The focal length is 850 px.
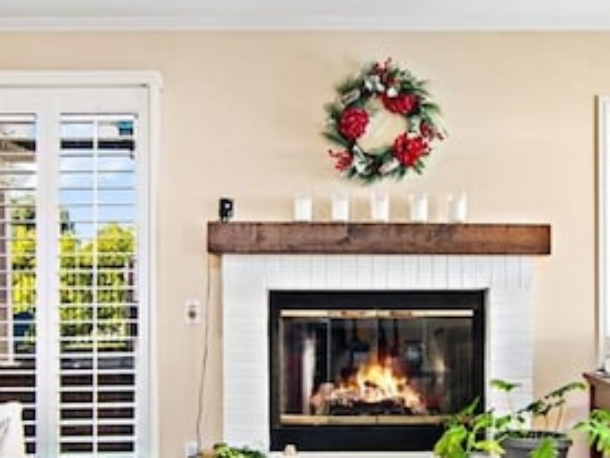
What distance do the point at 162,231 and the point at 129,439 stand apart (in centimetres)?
102

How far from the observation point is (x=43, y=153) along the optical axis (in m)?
4.25

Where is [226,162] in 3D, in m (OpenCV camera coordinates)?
(-0.38, -0.32, 4.27)

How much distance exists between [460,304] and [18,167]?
2.28 m

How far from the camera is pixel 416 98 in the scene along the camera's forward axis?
413 cm

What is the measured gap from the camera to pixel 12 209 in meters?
4.25

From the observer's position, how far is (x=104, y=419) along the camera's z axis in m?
4.16

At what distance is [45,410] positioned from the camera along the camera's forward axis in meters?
4.16

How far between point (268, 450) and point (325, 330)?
651 mm

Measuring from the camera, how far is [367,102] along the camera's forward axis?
4165 millimetres

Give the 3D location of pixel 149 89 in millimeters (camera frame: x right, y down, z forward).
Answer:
(-757, -677, 4255)

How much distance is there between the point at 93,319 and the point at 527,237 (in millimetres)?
2141

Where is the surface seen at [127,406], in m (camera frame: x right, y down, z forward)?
(-0.86, 0.86, 4.15)

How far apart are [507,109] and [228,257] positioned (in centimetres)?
156

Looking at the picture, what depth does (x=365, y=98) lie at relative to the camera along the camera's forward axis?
416cm

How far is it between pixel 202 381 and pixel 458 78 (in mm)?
1971

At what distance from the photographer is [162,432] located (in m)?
4.20

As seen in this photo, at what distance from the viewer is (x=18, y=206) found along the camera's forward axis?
4246mm
